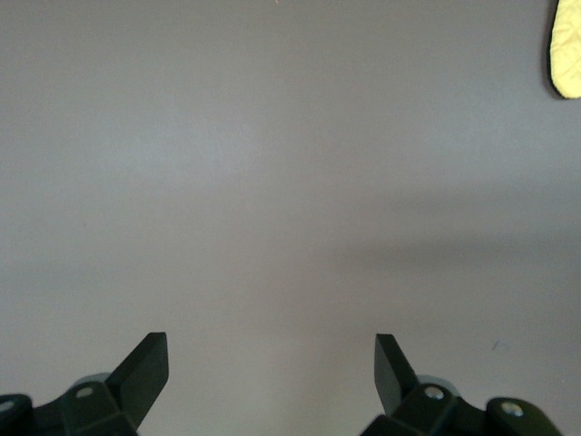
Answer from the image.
<question>Tell me the distance from the viewpoint to the surface at (406, 14). Measure in cm. Answer in JSON.</question>
<answer>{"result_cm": 54}</answer>
<question>Which is more close to camera, the surface at (427, 414) or the surface at (19, 179)? Answer in JSON.</question>
<answer>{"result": "surface at (427, 414)"}</answer>
<question>Determine the distance from the surface at (416, 123) to the surface at (69, 307). Measure in cm. Answer in JSON.</question>
<answer>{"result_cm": 68}</answer>
<question>what is distance of the surface at (416, 123) to the camera
Measure in cm. Answer in JSON.</question>
<answer>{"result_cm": 56}</answer>
<question>If I'm looking through this camera, how far away is the surface at (44, 186)? Measure in cm. Answer in JSON.</question>
<answer>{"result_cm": 60}</answer>
<question>What distance separates the surface at (465, 157) from the camera? Measure in cm. Answer in JSON.</question>
<answer>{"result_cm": 57}</answer>
<question>depth from camera for the surface at (69, 307)
Measure in cm. Answer in JSON.</question>
<answer>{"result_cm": 63}</answer>
